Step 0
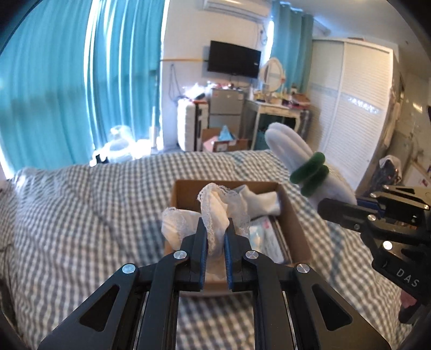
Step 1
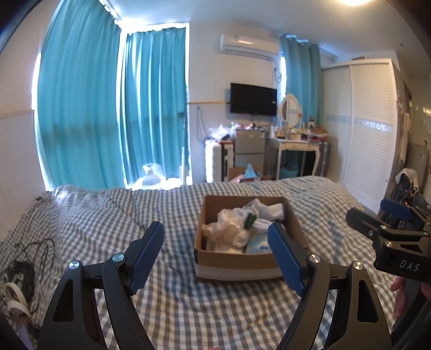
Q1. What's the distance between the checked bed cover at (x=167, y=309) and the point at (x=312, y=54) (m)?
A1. 3.378 metres

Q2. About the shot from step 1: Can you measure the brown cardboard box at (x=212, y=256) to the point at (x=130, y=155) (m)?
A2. 2.200 metres

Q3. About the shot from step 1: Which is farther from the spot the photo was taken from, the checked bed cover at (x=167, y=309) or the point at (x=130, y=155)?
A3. the point at (x=130, y=155)

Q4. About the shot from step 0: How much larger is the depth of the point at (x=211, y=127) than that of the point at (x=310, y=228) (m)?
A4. 1.497 metres

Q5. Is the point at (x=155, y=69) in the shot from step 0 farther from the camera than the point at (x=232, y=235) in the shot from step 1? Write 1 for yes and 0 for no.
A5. 1

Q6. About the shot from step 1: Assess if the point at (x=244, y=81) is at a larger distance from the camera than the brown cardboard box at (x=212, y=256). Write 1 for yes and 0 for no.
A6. 1

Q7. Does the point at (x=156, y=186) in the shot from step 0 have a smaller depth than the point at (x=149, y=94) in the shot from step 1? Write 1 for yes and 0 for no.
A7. 1

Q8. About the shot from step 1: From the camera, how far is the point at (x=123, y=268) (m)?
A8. 0.069 metres

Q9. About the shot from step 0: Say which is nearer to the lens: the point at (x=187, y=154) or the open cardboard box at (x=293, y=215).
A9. the open cardboard box at (x=293, y=215)

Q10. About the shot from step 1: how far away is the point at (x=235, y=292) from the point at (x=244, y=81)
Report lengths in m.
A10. 2.356 metres

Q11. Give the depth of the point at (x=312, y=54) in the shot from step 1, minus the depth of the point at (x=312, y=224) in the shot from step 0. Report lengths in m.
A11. 1.506 metres

